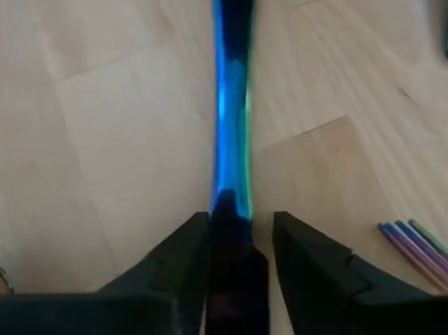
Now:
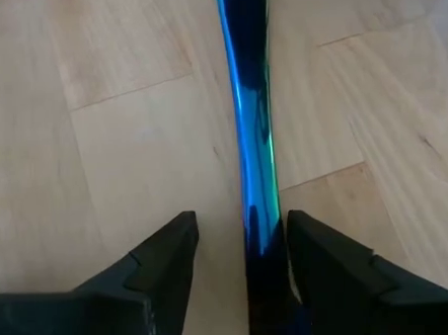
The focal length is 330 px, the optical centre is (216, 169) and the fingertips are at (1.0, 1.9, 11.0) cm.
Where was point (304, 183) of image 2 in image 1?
[289, 139]
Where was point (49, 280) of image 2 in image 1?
[46, 253]
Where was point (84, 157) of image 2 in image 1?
[71, 128]
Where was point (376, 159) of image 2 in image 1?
[358, 112]
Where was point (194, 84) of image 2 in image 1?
[175, 48]
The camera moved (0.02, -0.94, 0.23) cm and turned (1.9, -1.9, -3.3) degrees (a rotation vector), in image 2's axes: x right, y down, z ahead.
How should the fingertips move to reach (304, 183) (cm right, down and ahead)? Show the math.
Same point in image 1: (289, 139)
Lens distortion: small
Corrected for the turn = (289, 139) rotated by (-1.9, 1.9, 3.3) degrees = (302, 154)
Shift in y = 154 − 183 = -29 px
Pixels from centre = 154 − 169 = -15 px
Depth = (focal length × move down − pixels from centre × move ahead) ÷ shift = (330 × (-0.94) − (-15) × 0.23) ÷ (-29) = (-310.2 − (-3.45)) ÷ (-29) = -306.75 ÷ (-29) = 10.6 cm
Right of the camera = (x − centre x) × depth ÷ focal length = (304 − 216) × 10.6 ÷ 330 = 2.8 cm
Down from the camera = (y − centre y) × depth ÷ focal length = (183 − 169) × 10.6 ÷ 330 = 0.4 cm
Offset = (right, down, depth) − fingertips = (2.8, 0.4, 10.6) − (1.0, 1.9, 11.0) = (1.8, -1.5, -0.4) cm
If I closed now, would that point be between the fingertips? maybe
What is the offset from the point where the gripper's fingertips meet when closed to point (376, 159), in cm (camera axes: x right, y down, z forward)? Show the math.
Same point in image 1: (358, 112)
Lens distortion: small
Corrected for the turn = (358, 112) rotated by (-1.9, 1.9, 3.3) degrees = (373, 131)
Shift in y = 131 − 159 = -28 px
Pixels from centre = 131 − 169 = -38 px
Depth = (focal length × move down − pixels from centre × move ahead) ÷ shift = (330 × (-0.94) − (-38) × 0.23) ÷ (-28) = (-310.2 − (-8.74)) ÷ (-28) = -301.46 ÷ (-28) = 10.8 cm
Right of the camera = (x − centre x) × depth ÷ focal length = (376 − 216) × 10.8 ÷ 330 = 5.2 cm
Down from the camera = (y − centre y) × depth ÷ focal length = (159 − 169) × 10.8 ÷ 330 = -0.3 cm
Offset = (right, down, depth) − fingertips = (5.2, -0.3, 10.8) − (1.0, 1.9, 11.0) = (4.2, -2.2, -0.2) cm
If I closed now, would that point be between the fingertips? no
